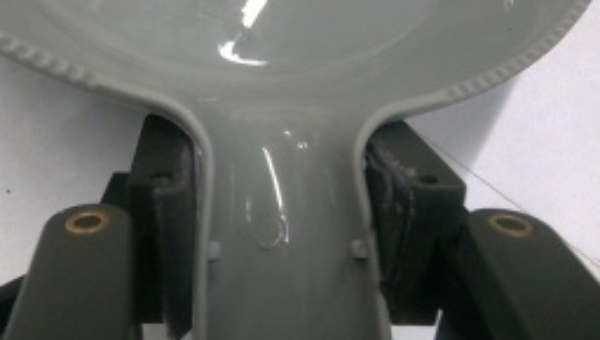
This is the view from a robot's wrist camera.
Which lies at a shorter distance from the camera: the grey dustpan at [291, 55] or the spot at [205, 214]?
the spot at [205, 214]
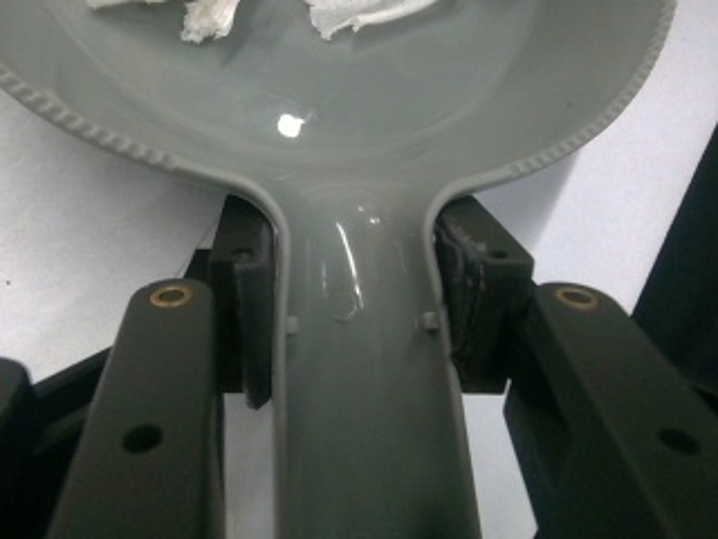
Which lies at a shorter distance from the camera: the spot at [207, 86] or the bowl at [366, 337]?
the bowl at [366, 337]
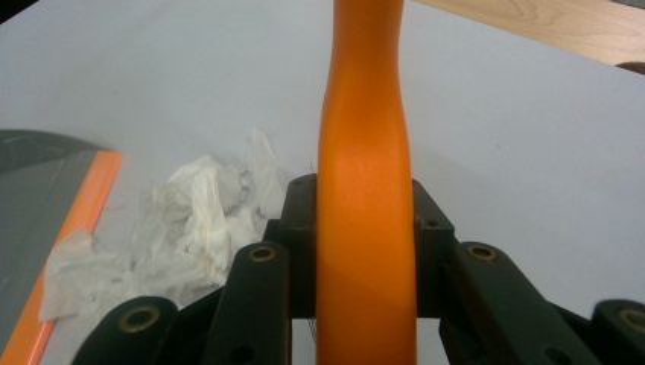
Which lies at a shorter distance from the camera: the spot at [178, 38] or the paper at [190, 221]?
the paper at [190, 221]
